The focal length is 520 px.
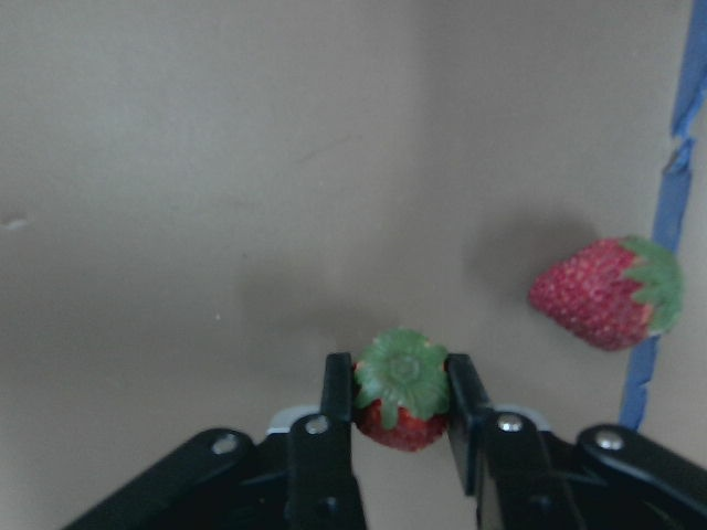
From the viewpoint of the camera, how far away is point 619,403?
7.19 inches

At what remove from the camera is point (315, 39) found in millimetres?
129

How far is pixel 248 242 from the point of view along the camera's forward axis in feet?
0.475

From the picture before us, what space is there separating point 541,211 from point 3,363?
0.536 feet

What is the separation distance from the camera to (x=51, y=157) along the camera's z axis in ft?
0.431

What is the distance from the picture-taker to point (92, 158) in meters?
0.133

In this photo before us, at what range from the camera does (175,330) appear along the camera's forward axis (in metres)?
0.152

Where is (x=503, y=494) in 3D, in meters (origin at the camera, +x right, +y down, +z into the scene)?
(0.023, 0.037, 0.083)

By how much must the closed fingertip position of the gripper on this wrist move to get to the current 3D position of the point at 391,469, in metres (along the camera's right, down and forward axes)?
(-0.001, 0.033, 0.021)

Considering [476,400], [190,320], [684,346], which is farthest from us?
[684,346]

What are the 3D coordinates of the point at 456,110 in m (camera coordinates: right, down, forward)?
(0.026, -0.041, 0.140)

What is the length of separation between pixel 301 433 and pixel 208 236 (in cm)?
6.3

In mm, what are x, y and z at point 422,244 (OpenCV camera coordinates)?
(18, -6, 152)

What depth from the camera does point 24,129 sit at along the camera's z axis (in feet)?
0.421

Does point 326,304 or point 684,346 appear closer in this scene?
point 326,304

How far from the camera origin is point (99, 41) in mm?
124

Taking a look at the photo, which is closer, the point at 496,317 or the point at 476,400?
the point at 476,400

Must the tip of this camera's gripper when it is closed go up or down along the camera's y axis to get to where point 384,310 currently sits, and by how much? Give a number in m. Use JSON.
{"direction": "up", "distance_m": 0.024}

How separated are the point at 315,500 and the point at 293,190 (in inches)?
3.30

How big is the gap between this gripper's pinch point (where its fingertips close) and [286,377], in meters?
0.035

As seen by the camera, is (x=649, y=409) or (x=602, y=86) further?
(x=649, y=409)

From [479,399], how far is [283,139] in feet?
0.275

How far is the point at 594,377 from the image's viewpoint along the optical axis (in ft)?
0.581

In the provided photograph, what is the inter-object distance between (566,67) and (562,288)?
60 mm

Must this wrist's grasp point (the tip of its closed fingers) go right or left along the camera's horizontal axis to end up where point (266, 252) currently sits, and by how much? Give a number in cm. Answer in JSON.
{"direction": "left", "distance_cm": 3.9}

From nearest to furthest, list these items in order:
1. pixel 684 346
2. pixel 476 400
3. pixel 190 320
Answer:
1. pixel 476 400
2. pixel 190 320
3. pixel 684 346

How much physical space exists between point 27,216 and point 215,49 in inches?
2.63
